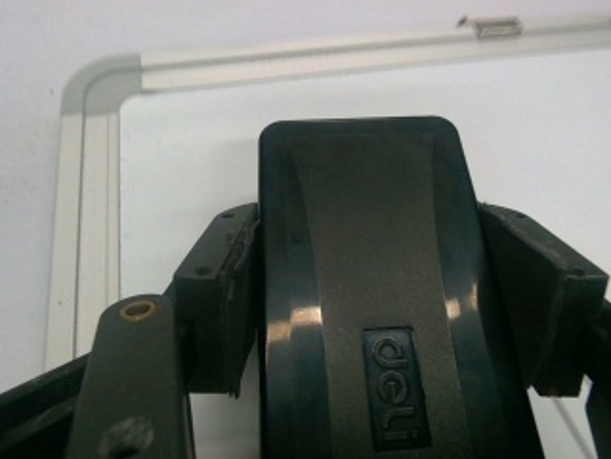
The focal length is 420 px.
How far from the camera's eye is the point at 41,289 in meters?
0.12

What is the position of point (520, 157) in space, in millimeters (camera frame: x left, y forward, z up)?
(-75, 140, 25)

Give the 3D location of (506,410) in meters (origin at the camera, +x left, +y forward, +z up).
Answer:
(-0.033, 0.065, -0.029)

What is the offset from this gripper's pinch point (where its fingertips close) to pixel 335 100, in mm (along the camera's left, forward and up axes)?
(4, 36, 48)

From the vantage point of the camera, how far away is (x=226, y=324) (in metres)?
0.07

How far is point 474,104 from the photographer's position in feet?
0.49

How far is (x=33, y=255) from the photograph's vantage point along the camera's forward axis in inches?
4.98

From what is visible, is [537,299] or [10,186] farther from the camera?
[10,186]

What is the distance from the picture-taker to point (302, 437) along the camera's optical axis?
64 mm

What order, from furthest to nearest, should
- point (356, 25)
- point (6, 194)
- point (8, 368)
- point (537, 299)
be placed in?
point (356, 25), point (6, 194), point (8, 368), point (537, 299)

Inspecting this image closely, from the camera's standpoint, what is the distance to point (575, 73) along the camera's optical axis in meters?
0.16

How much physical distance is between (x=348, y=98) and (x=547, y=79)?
0.261 ft

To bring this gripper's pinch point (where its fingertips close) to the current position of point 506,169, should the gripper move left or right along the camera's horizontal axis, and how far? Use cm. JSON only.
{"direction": "right", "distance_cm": 5.4}

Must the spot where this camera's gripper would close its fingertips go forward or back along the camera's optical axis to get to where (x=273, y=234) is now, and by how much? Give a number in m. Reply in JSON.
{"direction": "back", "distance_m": 0.031}

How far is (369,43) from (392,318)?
0.391ft

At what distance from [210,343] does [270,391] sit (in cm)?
1.2

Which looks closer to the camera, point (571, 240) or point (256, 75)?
point (571, 240)

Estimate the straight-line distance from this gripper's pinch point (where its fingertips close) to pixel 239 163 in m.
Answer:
0.05

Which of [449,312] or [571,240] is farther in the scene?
[571,240]

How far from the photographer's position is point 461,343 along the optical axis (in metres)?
0.07

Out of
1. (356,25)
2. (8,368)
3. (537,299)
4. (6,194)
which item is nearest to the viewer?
(537,299)

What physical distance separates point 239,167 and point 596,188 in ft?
0.40

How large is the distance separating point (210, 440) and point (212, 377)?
0.04 meters

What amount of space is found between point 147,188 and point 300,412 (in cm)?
8.9

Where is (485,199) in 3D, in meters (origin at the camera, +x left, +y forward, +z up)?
(-0.059, 0.133, 0.010)

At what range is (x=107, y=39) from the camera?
17.0 centimetres

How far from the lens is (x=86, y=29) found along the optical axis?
0.564 ft
